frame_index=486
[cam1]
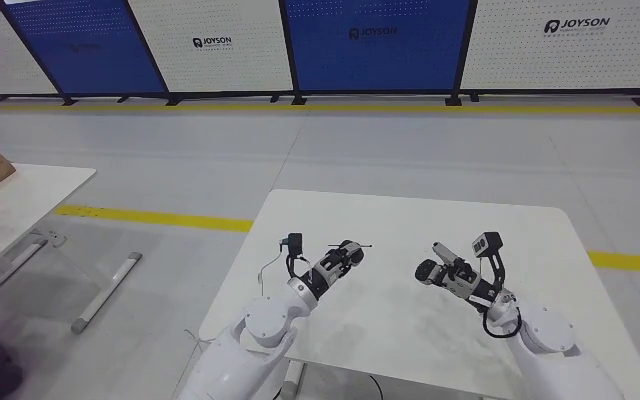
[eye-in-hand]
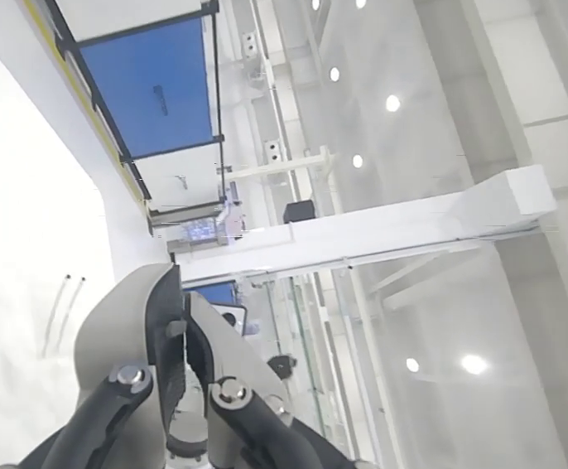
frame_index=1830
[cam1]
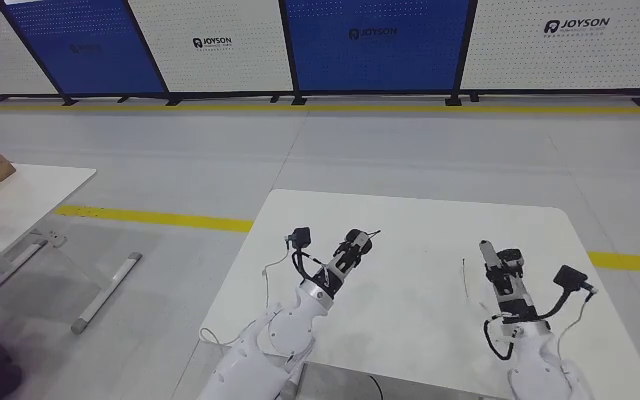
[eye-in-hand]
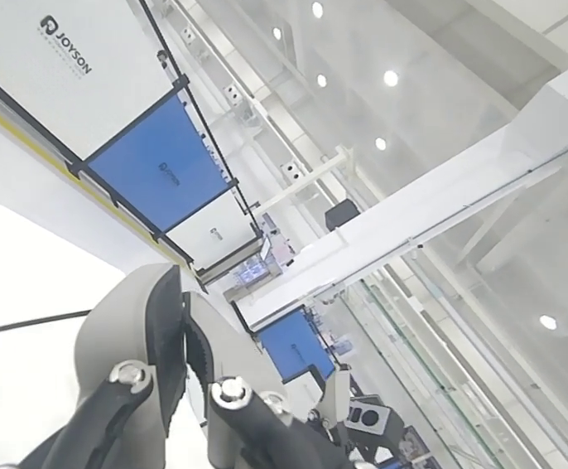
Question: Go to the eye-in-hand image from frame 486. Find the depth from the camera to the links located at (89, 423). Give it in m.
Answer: 0.07 metres

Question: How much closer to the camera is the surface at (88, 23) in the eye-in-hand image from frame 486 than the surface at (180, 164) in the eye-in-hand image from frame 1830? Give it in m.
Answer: 0.82 metres

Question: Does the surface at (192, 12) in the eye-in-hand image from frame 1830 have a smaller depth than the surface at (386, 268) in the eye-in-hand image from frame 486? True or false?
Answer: False

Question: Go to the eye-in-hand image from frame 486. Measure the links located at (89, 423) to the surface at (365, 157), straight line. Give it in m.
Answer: 4.95 metres

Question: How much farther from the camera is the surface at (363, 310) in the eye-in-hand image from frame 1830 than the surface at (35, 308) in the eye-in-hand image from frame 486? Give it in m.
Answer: 5.05 metres

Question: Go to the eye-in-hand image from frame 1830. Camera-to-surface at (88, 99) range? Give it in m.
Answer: 2.11 metres

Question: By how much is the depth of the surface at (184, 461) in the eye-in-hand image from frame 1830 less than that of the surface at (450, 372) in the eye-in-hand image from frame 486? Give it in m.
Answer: 3.41 metres

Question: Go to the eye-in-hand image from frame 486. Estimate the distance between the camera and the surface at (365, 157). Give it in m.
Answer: 4.86 metres

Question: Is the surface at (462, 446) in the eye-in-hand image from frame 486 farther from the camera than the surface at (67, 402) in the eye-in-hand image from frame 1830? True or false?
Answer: True

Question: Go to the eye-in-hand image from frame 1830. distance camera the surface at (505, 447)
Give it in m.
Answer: 4.88 metres

